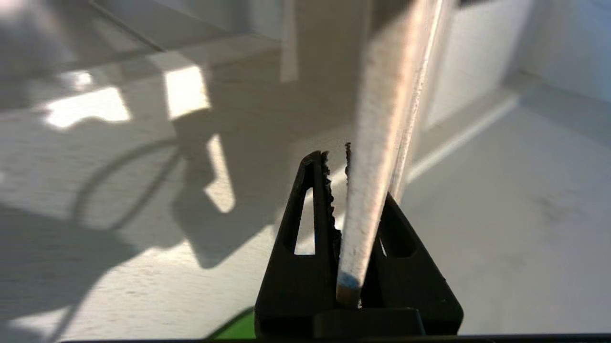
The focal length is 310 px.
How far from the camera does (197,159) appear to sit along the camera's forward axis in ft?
0.76

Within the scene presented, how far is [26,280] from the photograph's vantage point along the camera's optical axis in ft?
0.63

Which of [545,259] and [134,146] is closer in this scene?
[134,146]

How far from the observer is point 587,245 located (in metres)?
0.29

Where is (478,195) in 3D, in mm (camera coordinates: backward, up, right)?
(-348, -26, 197)

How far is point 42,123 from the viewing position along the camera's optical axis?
0.526ft

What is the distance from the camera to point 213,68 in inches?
8.03

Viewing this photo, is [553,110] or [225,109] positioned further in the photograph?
[553,110]

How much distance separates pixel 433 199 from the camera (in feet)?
1.14

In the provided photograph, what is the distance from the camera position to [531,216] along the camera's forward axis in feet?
1.05

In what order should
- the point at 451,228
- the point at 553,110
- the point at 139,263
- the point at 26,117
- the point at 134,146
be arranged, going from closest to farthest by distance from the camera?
the point at 26,117, the point at 134,146, the point at 139,263, the point at 451,228, the point at 553,110

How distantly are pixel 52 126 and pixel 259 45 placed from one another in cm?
13.3

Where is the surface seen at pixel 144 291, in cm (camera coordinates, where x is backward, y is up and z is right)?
(-25.5, -9.9, -13.3)

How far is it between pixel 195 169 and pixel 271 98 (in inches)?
3.17

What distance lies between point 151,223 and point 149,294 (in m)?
0.07

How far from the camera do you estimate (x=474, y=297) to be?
25.8 centimetres

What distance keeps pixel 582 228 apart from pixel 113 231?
0.42 m

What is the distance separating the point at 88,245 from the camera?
0.21 meters

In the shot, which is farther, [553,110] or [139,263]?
[553,110]

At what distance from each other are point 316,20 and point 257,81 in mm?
66

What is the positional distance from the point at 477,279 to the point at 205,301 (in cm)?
26.0

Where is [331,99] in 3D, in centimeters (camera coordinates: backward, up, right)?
(-28.7, 6.8, 2.4)

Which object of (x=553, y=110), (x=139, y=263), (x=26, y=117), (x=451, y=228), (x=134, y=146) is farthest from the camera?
(x=553, y=110)
